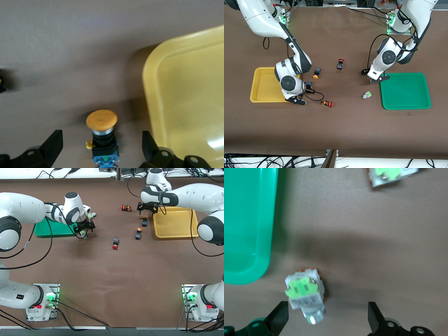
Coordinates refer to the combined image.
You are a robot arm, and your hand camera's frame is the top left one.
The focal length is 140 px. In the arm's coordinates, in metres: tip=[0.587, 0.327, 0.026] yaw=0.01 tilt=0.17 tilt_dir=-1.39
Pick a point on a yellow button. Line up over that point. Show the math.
Yellow button: pixel (102, 135)
Going straight down, the gripper lands at: (104, 132)
Offset right in the image: about -0.001 m
Offset up in the image: about -0.004 m
Image right, in the arm's axes = (cos(yaw), sin(yaw)) = (cos(0.01), sin(0.01)) = (1.000, 0.010)
Image up, in the arm's axes = (-sin(yaw), cos(yaw)) = (-0.010, 1.000)
Move = offset right * image right + offset up * image up = -0.001 * (1.000, 0.010) + (-0.004) * (-0.010, 1.000) = (-0.001, -0.004) m
Target = tip + move = (0.587, 0.327) + (-0.001, -0.004) = (0.586, 0.323) m
Distance to move = sqrt((-0.001)^2 + (-0.004)^2) = 0.004 m
Already lined up (within 0.02 m)? 0.004 < 0.02, so yes
